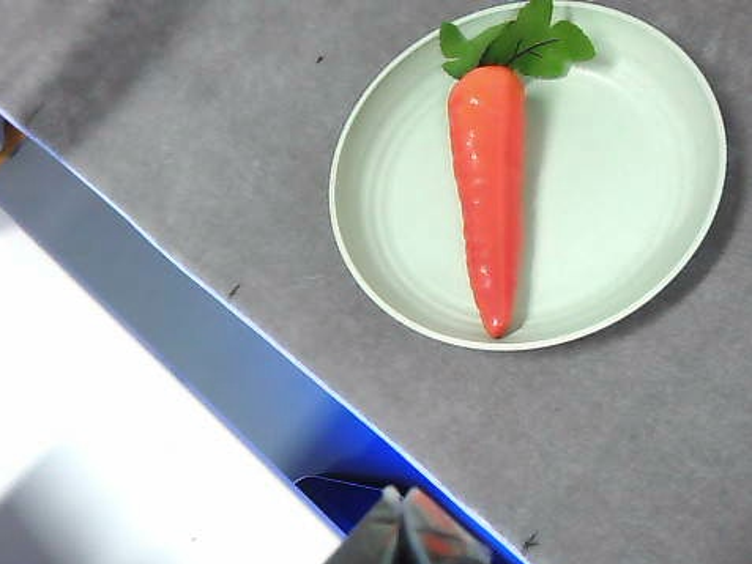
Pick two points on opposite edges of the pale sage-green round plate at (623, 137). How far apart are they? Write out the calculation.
True span ≈ 19.9 cm
Opposite edges: (334, 228), (724, 131)
Apparent span = sqrt((724 - 334)^2 + (228 - 131)^2) = 402 px
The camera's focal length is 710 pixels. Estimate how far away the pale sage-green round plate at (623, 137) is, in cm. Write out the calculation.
Depth = focal length * true span / apparent span = 710 * 19.9 / 402 = 35.1 cm
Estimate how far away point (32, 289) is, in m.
0.453
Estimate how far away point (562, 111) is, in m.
0.390
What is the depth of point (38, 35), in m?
0.517
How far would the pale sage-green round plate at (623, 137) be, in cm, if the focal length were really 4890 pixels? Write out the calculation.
Depth = focal length * true span / apparent span = 4890 * 19.9 / 402 = 242.1 cm
